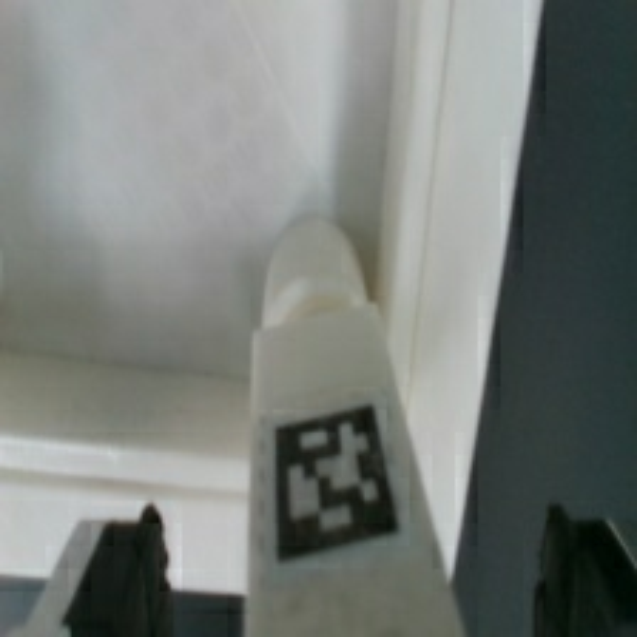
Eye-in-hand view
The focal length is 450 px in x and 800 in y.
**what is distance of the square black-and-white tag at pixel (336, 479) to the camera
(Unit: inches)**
Close to 3.3 in.

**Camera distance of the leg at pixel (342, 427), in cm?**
I'd estimate 9.1 cm.

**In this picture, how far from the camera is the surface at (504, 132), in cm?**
11.0 cm or so.

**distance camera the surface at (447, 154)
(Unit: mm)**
Around 111 mm.

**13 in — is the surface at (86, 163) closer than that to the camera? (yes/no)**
Yes.

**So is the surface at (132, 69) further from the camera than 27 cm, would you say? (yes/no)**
No.

